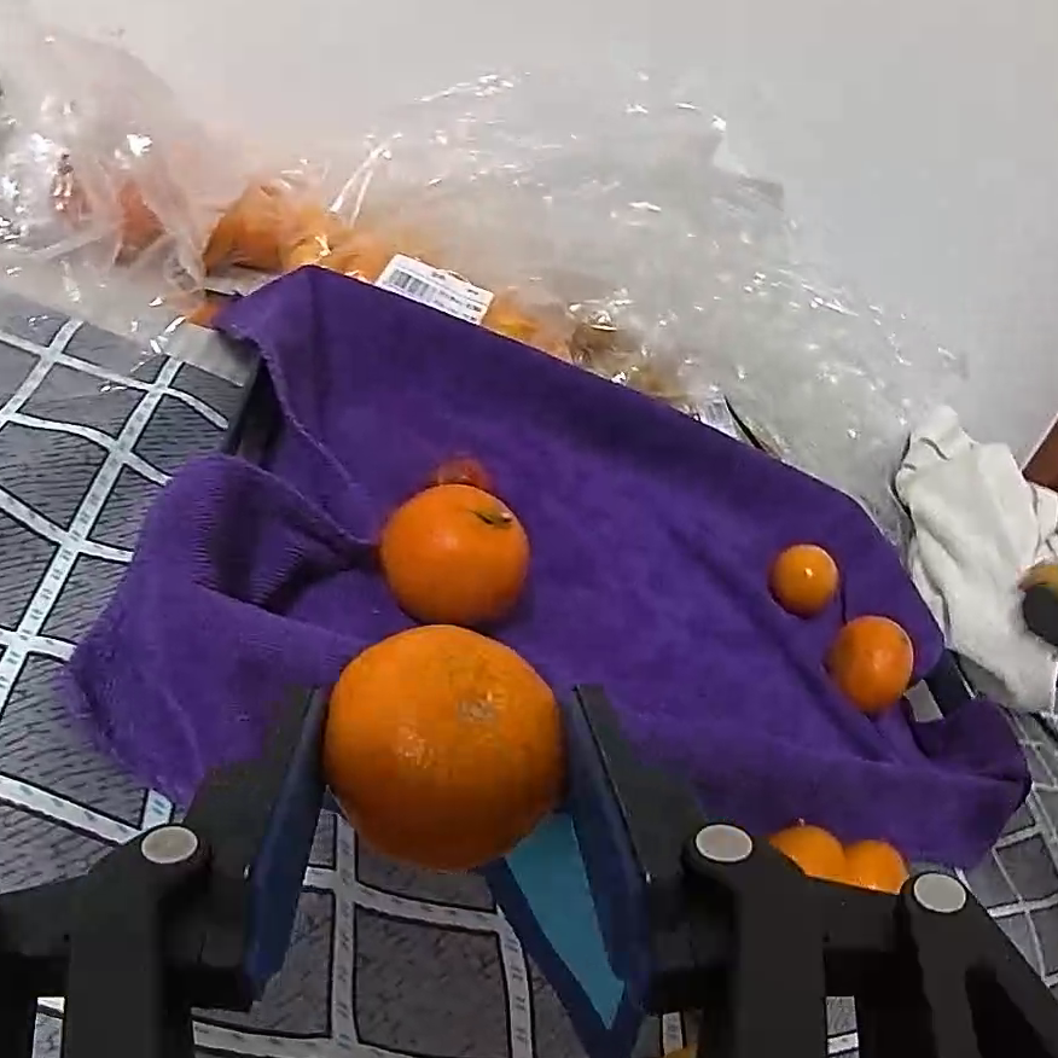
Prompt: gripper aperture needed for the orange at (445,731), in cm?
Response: About 3.7 centimeters across.

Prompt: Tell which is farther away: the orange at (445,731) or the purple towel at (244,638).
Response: The purple towel is further away.

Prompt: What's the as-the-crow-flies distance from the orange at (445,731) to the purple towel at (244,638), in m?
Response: That's roughly 0.057 meters.

